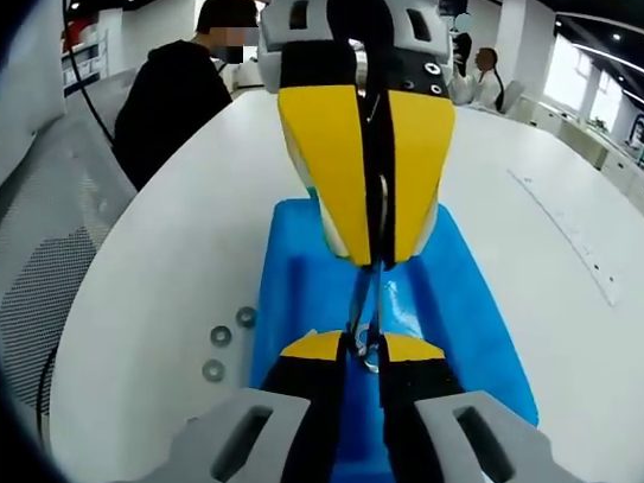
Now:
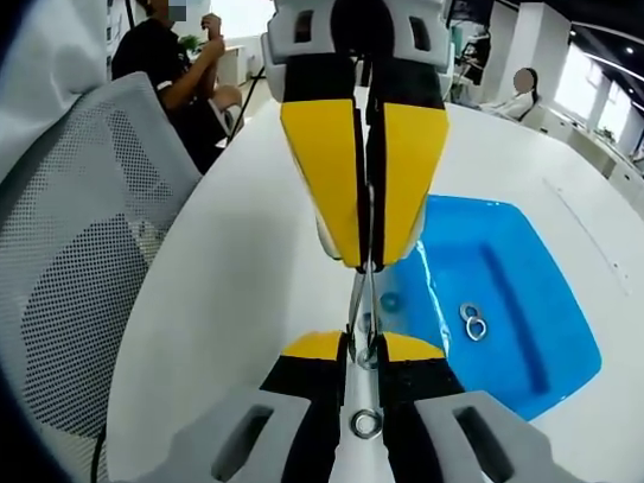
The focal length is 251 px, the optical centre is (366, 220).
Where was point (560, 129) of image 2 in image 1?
[549, 121]
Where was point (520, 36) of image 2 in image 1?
[504, 29]
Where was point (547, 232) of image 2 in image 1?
[496, 230]
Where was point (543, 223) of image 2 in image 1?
[493, 220]
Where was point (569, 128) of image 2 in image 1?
[559, 119]
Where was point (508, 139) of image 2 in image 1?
[473, 129]
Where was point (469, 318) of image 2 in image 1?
hidden
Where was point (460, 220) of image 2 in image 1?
hidden
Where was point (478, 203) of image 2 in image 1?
hidden
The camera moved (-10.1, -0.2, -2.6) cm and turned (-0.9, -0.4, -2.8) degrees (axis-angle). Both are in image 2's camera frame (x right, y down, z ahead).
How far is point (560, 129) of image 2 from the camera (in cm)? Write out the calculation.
Match in image 1: (549, 121)
Lens distortion: too large to triangulate
Estimated depth ≈ 221.2 cm
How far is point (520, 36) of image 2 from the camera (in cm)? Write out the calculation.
Match in image 1: (504, 29)
Lens distortion: too large to triangulate
Estimated depth ≈ 264.5 cm
